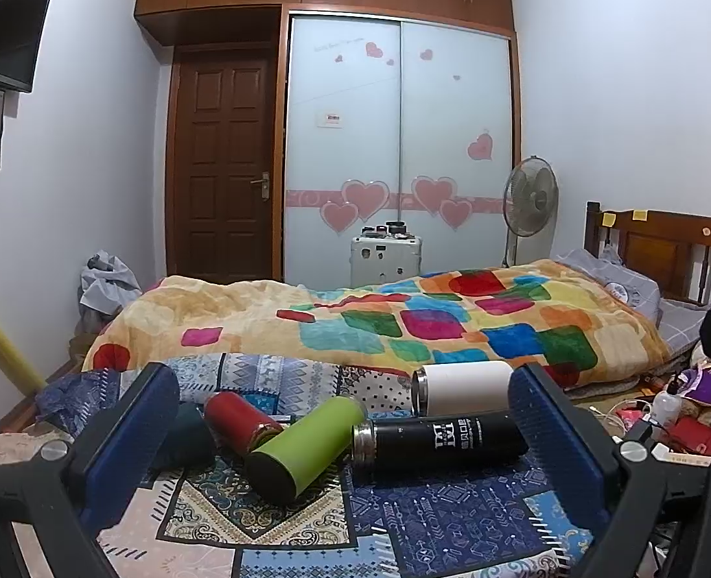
> Distance of the black cup at (439, 438) from the lens? In millimetres, please. Answer in a sentence.
It's about 397mm away.
> How far does the camera sit from the dark teal cup at (186, 437)? In millimetres, please. Tell me briefly.
Approximately 384mm.
> Work out how far the patchwork cloth at (279, 567) is from the surface at (564, 301). In millimetres, please. Tell me briefly.
approx 1104mm
> If I'm looking through this camera, how far away is the white cup at (465, 388)? In millimetres, please. Tell me briefly.
Looks like 489mm.
> How much more distant from the viewpoint is the red cup at (240, 421) than the patchwork cloth at (279, 567)? In millimetres, please. Answer in a sentence.
The red cup at (240, 421) sits 151mm further back.
> Tell me how far it is between the white cup at (465, 388) and the black cup at (439, 438). In millimetres, please. Tell me briefly.
Around 110mm, point to point.
> For my depth test, please say which of the surface at (50, 351) and the green cup at (303, 447) is the farther object. Tell me briefly.
Probably the surface at (50, 351).
> From this vantage point, how far off is the surface at (149, 263)? In millimetres, please. Answer in a sentence.
It's about 2596mm away.
